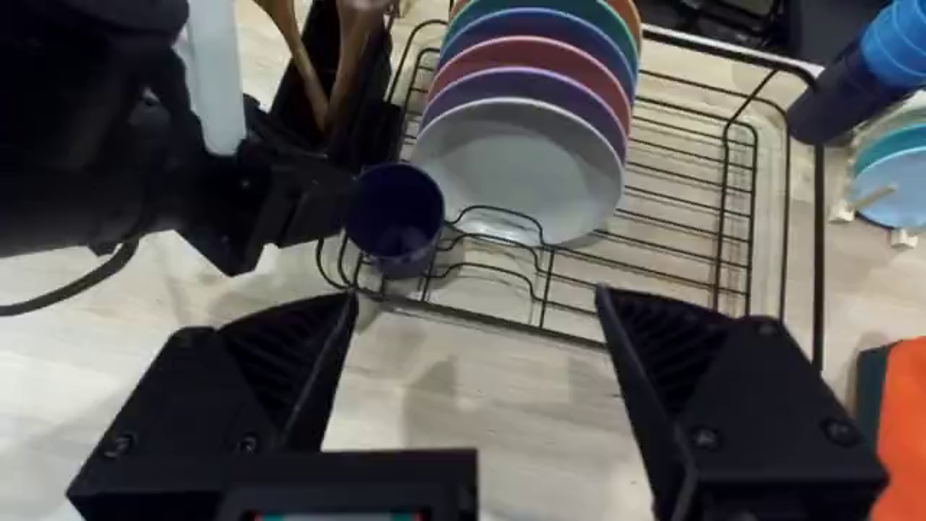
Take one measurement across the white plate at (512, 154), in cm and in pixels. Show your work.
Real size ≈ 17.2 cm
Edge pixels: (415, 147), (621, 192)
Size in the image = √((621 - 415)² + (192 - 147)²) = 211 px
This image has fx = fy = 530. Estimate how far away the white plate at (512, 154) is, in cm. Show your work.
Distance from the camera = focal length · real size / size in the image = 530 · 17.2 / 211 = 43.2 cm
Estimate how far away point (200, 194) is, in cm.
24.5
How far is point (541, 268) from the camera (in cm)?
51.3
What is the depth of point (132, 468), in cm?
10.6
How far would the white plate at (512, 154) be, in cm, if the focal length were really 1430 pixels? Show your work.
Distance from the camera = focal length · real size / size in the image = 1430 · 17.2 / 211 = 116.6 cm
